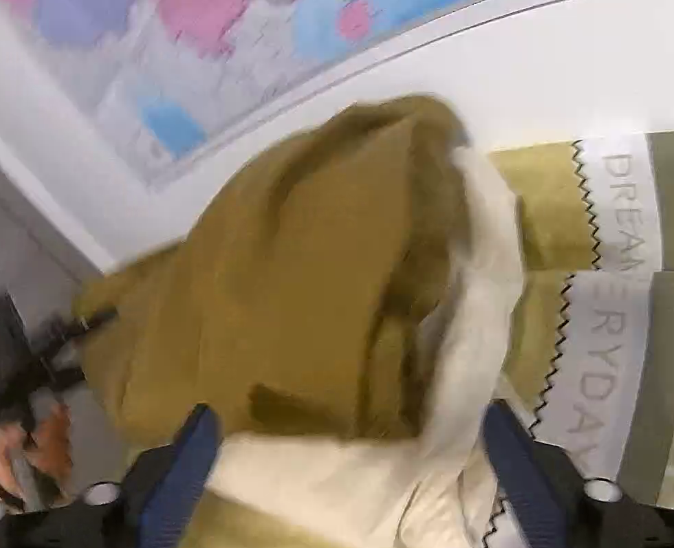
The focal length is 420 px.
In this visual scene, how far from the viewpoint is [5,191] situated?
103.7 cm

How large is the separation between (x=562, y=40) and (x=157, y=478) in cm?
26.4

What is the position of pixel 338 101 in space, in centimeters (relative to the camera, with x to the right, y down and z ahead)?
(0.1, -13.7, 31.7)

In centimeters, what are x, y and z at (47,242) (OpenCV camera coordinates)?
(-93.8, -11.7, 114.0)

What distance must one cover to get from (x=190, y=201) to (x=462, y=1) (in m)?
0.51

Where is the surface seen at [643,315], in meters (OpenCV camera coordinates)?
(0.155, 0.018, 0.173)

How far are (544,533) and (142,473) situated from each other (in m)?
0.08

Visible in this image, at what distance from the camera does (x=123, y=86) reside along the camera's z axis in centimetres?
46.2

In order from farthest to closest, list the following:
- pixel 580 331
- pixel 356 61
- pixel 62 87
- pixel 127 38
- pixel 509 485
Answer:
pixel 62 87
pixel 127 38
pixel 356 61
pixel 580 331
pixel 509 485

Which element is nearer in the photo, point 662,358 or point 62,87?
point 662,358

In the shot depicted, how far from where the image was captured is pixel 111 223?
967mm

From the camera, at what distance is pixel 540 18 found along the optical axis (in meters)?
0.18

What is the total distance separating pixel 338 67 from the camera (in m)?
0.29

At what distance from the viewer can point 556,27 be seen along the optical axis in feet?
0.60

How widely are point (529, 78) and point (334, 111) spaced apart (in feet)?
0.53

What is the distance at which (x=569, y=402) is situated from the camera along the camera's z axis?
0.17 metres

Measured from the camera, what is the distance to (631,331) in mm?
173

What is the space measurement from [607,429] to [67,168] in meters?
1.09

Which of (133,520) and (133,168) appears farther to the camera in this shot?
(133,168)

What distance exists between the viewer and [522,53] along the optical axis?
0.21m

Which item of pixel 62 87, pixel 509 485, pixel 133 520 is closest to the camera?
pixel 133 520

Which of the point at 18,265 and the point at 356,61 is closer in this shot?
the point at 356,61

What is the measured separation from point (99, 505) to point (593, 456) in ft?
0.60
